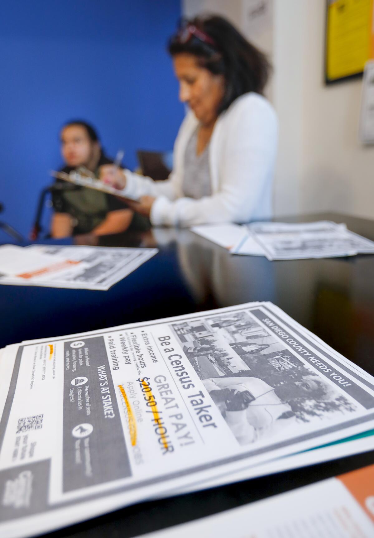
The estimated width of the white cardigan is 15.2 inches.
The range from the camera to the person in background near <212, 133> is 47.6 inches.
As the crow flies, the sunglasses on head near <194, 33> to the white cardigan near <226, 169> is 14.2 inches.
Edge to edge, the person in background near <212, 133> spans 17.7 inches.
